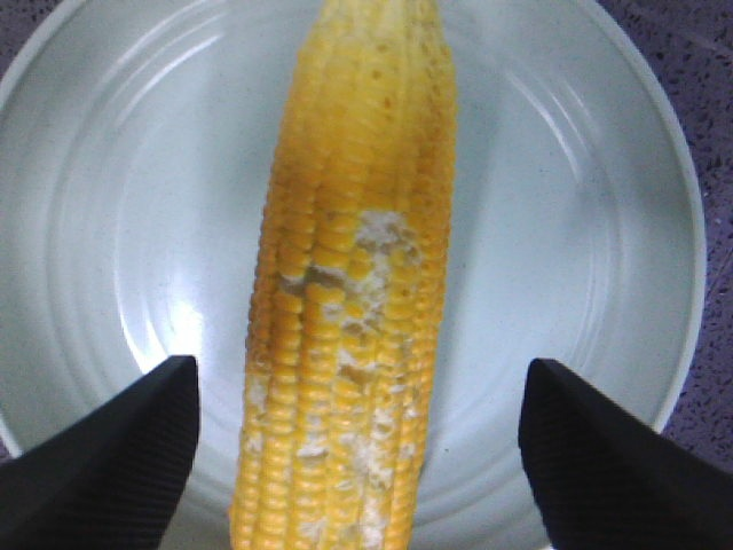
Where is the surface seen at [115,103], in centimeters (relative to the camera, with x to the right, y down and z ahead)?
(-7.1, -4.3, 15.8)

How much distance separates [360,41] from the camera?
114 millimetres

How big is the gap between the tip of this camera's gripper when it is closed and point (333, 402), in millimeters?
10

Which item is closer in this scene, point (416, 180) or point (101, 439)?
point (101, 439)

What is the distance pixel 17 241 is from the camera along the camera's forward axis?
161mm

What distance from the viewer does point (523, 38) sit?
6.27 inches

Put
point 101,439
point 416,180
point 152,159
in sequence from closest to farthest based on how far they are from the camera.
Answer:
1. point 101,439
2. point 416,180
3. point 152,159

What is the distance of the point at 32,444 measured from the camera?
156mm

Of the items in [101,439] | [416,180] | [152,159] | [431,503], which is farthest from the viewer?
[431,503]

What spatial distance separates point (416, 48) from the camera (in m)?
0.117

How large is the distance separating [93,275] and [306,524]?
9.6 centimetres

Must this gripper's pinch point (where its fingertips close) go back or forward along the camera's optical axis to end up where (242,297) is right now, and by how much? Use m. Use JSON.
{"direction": "forward", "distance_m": 0.052}

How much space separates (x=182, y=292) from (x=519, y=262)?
0.105 m

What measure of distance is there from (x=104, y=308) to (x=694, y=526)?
0.526 ft

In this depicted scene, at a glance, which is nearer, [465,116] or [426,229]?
[426,229]

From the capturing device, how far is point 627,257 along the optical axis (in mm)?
173

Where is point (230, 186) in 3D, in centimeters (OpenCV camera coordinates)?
(-4.1, -2.1, 16.7)

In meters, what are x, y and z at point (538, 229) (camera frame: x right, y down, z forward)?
(0.053, -0.008, 0.177)

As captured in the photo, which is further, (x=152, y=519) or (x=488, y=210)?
(x=488, y=210)

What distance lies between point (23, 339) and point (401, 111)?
0.132 metres

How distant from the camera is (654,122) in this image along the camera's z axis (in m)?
0.155

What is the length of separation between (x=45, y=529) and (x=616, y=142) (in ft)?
0.531

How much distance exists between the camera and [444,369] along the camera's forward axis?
186 mm

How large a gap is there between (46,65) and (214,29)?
43 millimetres

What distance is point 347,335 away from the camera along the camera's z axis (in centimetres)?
12.3

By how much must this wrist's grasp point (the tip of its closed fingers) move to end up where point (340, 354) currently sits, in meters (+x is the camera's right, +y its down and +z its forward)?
(-0.006, -0.008, 0.004)

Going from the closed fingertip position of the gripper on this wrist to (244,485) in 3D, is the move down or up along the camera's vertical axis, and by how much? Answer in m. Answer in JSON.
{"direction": "down", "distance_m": 0.025}
